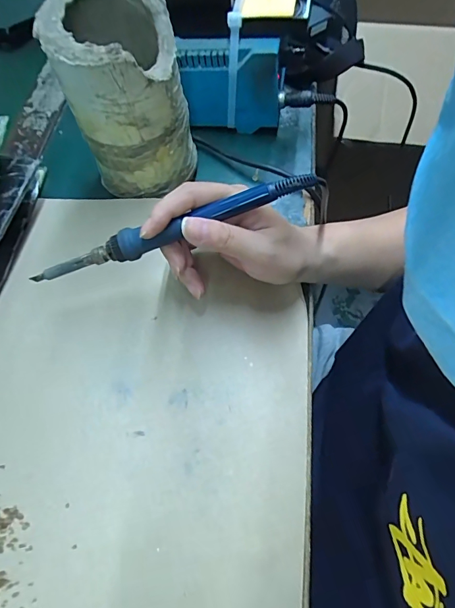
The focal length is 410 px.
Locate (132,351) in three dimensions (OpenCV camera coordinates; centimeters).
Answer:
(-7.8, 3.9, 33.3)

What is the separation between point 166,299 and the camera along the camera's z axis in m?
0.34

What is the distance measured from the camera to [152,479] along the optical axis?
288mm

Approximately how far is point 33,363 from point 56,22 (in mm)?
258

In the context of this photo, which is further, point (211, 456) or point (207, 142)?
point (207, 142)

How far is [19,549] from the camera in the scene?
0.27 meters

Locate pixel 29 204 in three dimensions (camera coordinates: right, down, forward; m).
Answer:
(-0.195, -0.098, 0.397)

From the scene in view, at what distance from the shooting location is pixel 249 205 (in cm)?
27.4

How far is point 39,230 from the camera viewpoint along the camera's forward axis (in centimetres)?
39.1

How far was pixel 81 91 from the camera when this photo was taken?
0.30 m

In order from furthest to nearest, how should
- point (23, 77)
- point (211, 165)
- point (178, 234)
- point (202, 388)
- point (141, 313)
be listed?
point (23, 77) → point (211, 165) → point (141, 313) → point (202, 388) → point (178, 234)

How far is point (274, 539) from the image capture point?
0.27 m

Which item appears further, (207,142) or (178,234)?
(207,142)

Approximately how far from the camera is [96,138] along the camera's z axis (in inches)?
13.30

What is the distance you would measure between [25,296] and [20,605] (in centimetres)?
22.6

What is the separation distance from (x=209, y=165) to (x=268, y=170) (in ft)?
0.21

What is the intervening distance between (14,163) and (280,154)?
266mm

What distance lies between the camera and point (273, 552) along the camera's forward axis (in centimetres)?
26.6

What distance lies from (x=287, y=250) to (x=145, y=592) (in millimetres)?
242

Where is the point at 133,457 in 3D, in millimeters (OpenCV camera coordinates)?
(-68, 111, 296)

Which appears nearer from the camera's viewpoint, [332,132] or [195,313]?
[195,313]

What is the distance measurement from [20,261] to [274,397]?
26.0 cm

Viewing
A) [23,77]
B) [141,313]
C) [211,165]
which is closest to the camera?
[141,313]
